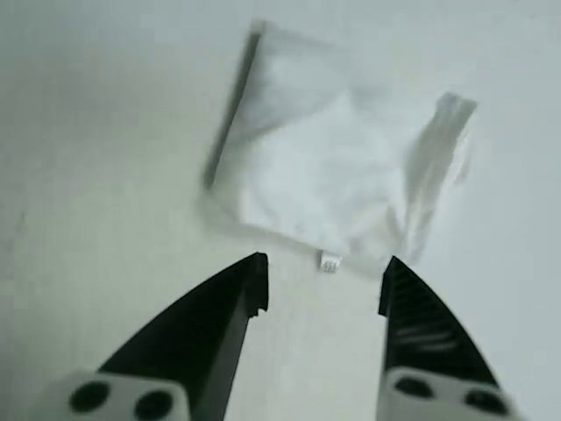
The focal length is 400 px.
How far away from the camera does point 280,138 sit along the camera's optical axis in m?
0.271

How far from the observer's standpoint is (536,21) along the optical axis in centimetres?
29.5

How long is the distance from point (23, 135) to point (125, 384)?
0.242 m

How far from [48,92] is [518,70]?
1.091 feet

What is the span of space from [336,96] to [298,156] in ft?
0.160

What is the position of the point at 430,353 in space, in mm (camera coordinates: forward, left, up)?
(86, -33, -32)

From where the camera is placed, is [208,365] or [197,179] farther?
[197,179]

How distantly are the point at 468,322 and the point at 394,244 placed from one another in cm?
8.7

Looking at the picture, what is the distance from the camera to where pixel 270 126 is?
27.1cm

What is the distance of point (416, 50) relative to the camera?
0.943 feet

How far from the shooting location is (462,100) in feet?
0.959

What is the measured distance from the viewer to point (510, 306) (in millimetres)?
308

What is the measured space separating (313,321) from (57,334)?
17.4 cm

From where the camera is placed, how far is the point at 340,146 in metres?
0.276

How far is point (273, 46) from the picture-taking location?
27.2 cm

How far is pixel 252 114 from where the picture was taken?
0.898 ft

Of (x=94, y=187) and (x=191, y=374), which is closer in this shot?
(x=191, y=374)

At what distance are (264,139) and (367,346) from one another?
0.554ft

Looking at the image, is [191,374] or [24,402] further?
[24,402]

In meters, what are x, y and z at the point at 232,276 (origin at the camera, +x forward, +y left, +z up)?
(0.119, 0.013, -0.022)

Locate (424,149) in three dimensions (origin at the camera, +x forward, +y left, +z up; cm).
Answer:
(29.0, -10.8, 4.0)
